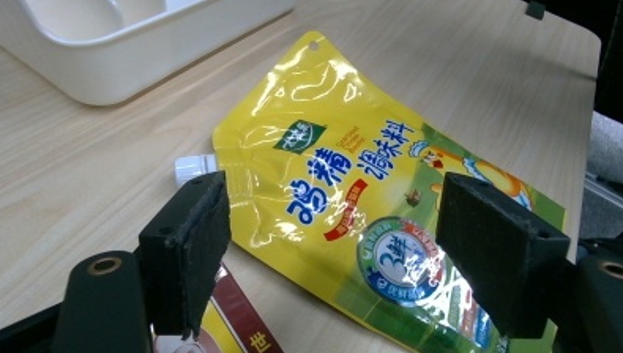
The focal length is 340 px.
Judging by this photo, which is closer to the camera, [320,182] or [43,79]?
[320,182]

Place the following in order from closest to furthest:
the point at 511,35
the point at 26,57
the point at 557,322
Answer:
the point at 557,322
the point at 26,57
the point at 511,35

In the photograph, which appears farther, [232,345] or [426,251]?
[426,251]

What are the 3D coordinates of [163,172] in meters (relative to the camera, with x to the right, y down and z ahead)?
(-0.082, -0.002, 0.188)

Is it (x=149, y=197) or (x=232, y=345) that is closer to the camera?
(x=232, y=345)

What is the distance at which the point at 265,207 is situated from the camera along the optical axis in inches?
6.84

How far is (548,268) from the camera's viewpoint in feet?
0.23

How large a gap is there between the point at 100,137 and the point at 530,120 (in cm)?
32.0

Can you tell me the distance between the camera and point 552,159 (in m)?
0.26

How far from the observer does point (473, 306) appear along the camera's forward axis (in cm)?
15.4

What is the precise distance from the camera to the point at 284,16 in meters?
0.31

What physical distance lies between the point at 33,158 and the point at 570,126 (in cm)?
38.7

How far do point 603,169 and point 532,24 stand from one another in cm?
122.6

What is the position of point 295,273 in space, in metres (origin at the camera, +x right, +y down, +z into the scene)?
(-0.008, 0.045, 0.161)

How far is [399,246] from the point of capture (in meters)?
0.17

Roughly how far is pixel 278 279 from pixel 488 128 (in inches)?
8.09

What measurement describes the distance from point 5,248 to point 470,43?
396 mm

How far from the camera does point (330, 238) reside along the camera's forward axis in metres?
0.17

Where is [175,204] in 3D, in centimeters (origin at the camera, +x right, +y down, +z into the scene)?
(-3.2, 0.6, 7.9)

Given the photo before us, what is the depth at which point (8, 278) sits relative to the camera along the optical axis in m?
0.14

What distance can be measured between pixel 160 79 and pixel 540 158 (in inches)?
11.01

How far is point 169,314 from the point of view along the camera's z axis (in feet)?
0.22

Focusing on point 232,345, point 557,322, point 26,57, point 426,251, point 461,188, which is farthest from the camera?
point 26,57
